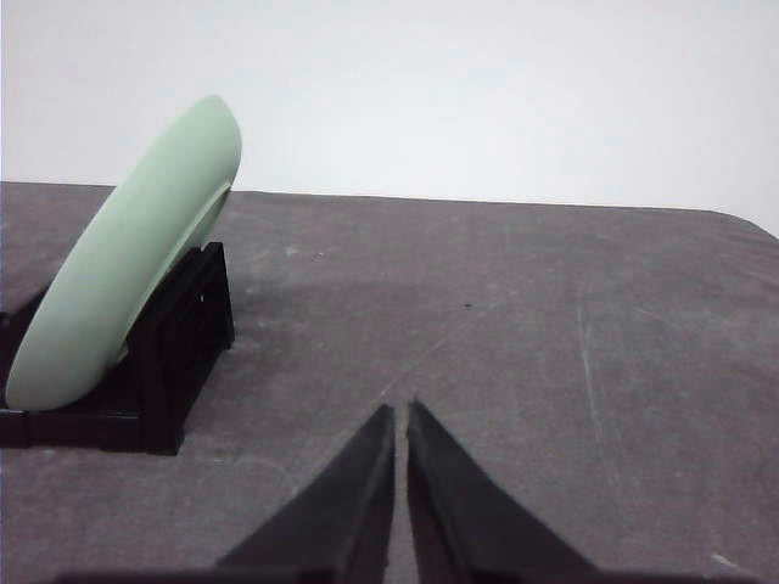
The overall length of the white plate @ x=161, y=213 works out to 176 millimeters.
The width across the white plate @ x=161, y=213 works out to 42 millimeters.
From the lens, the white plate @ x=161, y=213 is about 238 millimeters away.
